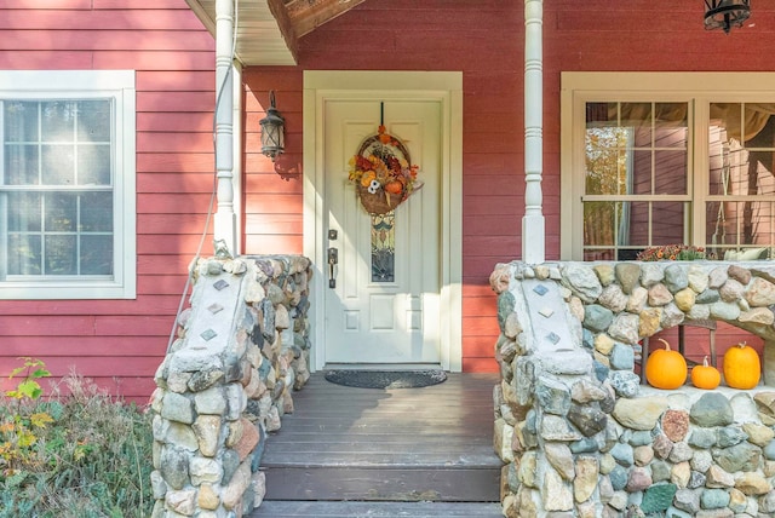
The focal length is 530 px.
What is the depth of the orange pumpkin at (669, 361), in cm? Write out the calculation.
Edge pixels: (662, 338), (662, 389)
Physical size ≈ 23.6 cm
Size in the image = 389 − 338 = 51 px
Depth = focal length × physical size ÷ size in the image = 530 × 23.6 ÷ 51 = 245.3 cm
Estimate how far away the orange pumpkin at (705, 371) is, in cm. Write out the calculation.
Edge pixels: (705, 356), (705, 389)
Physical size ≈ 15.5 cm
Size in the image = 389 − 356 = 33 px
Depth = focal length × physical size ÷ size in the image = 530 × 15.5 ÷ 33 = 248.9 cm
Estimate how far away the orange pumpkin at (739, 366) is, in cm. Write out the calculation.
Edge pixels: (742, 342), (742, 389)
Physical size ≈ 22.2 cm
Size in the image = 389 − 342 = 47 px
Depth = focal length × physical size ÷ size in the image = 530 × 22.2 ÷ 47 = 250.3 cm
